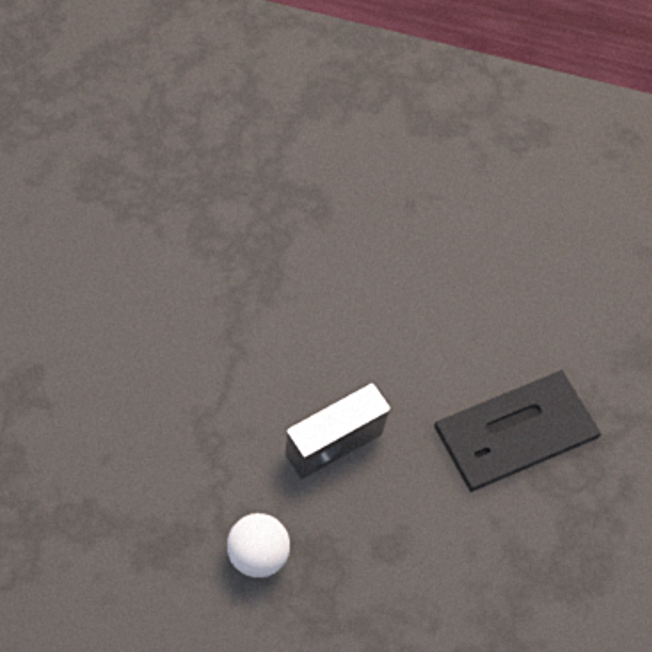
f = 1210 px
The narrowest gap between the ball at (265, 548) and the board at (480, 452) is 13 centimeters.
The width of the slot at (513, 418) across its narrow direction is 1 centimeter.
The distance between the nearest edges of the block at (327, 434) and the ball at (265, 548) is 4 centimeters.
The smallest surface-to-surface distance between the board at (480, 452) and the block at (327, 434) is 4 centimeters.
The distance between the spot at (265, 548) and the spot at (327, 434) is 8 centimeters.
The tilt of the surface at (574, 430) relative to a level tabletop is 1°.
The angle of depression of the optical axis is 62°.
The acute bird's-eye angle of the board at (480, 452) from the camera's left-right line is 25°.
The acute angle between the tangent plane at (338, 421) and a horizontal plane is 0°.
